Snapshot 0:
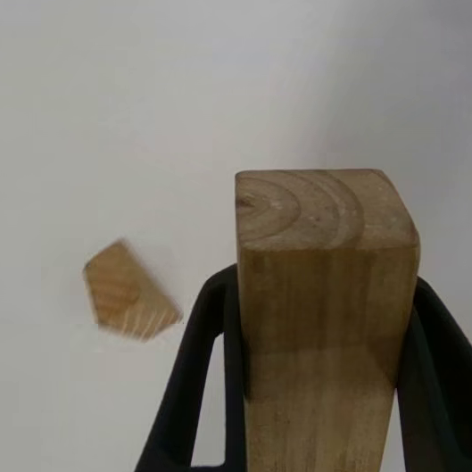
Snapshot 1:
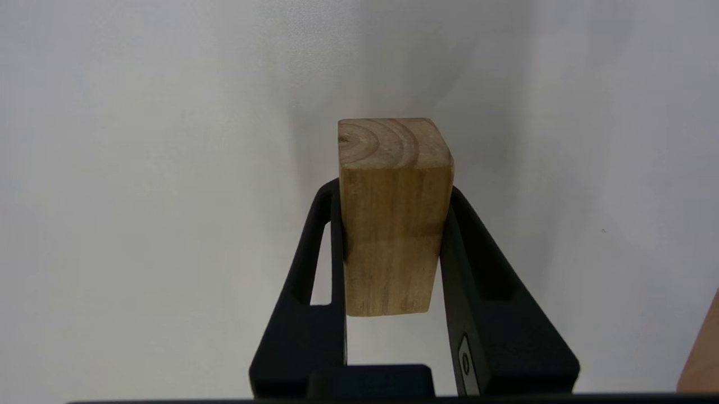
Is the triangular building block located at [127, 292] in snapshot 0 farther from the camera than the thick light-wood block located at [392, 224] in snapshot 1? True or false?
True
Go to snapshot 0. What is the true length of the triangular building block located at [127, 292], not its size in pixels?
Approx. 4.8 centimetres
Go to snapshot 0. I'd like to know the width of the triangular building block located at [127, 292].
Approx. 3.3 centimetres
